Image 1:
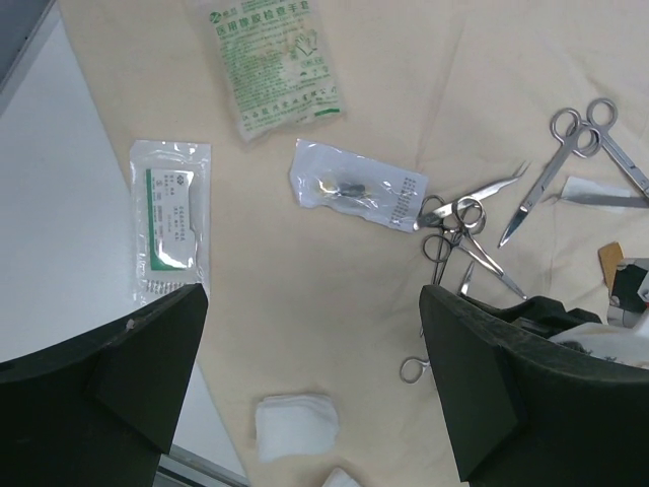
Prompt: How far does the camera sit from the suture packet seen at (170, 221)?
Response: 12 inches

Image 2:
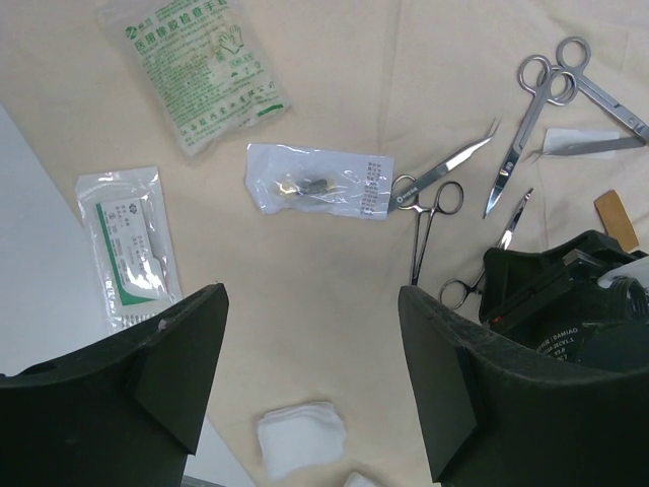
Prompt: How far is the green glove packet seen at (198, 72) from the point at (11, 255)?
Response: 8 inches

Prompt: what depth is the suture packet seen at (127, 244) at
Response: 12 inches

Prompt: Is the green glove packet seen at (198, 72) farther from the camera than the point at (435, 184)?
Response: nope

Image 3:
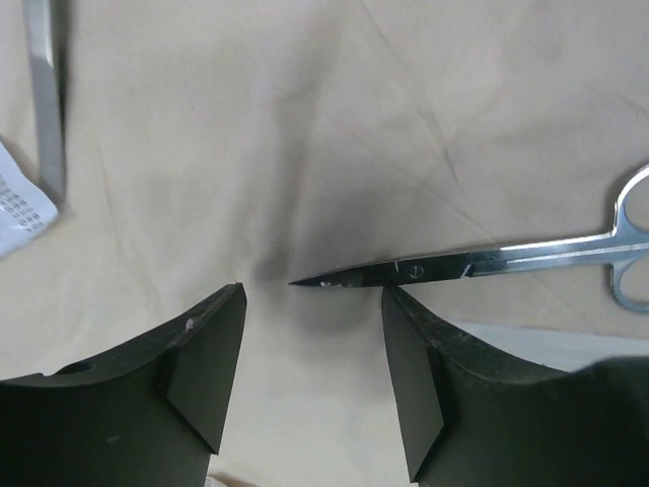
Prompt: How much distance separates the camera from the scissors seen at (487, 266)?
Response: 5 inches

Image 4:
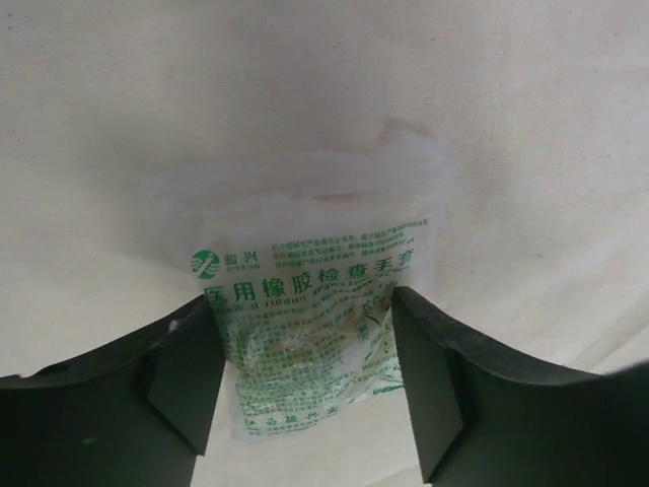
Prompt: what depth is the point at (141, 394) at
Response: 3 inches

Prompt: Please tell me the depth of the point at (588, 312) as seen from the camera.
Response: 7 inches

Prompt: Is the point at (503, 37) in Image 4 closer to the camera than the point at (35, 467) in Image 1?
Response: nope

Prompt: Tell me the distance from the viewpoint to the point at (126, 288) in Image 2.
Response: 12 inches

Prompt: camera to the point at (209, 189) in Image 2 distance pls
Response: 12 inches

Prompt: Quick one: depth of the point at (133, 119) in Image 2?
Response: 11 inches

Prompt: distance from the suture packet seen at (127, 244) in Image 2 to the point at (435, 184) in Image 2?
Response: 10 inches

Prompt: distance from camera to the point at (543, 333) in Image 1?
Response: 9 inches

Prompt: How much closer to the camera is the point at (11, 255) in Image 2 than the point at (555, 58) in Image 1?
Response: 2 inches

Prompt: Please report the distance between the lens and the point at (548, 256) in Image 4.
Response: 6 inches

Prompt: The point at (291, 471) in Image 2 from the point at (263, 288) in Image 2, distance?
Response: 7 inches

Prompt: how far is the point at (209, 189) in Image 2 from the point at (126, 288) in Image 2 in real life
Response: 4 inches

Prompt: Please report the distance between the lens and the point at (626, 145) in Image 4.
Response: 5 inches

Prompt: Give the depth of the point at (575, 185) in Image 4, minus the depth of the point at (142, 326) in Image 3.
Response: -2 inches

